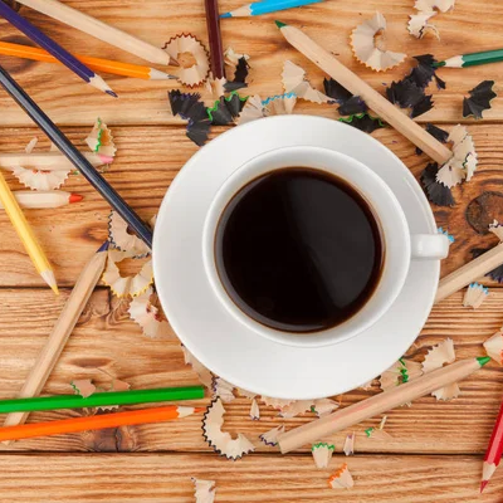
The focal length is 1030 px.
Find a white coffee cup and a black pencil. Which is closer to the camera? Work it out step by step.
White coffee cup: pixel (381, 211), depth ~ 52.0 cm
Black pencil: pixel (72, 152), depth ~ 58.6 cm
Depths: 52.0 < 58.6
Closer to the camera: white coffee cup
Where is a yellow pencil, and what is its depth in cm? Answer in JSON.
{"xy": [5, 195], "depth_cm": 59.5}
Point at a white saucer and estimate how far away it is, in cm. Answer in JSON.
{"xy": [237, 337], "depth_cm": 55.7}
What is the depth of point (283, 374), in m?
0.559
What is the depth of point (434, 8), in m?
0.600
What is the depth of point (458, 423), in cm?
60.9
